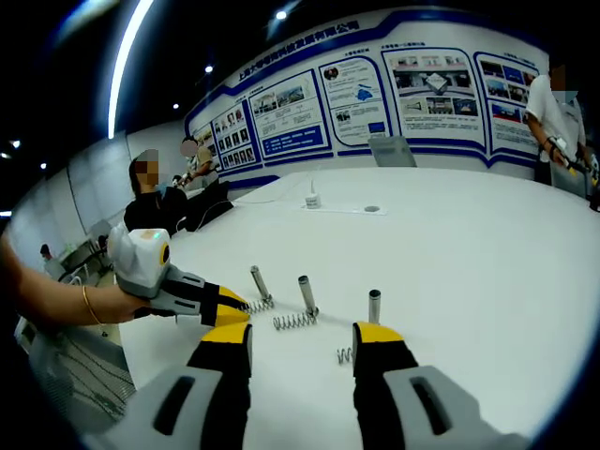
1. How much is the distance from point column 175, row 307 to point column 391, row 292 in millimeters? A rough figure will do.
267 mm
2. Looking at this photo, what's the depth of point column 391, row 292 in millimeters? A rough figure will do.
232 mm
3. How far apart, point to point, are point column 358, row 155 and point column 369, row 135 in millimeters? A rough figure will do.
281 mm
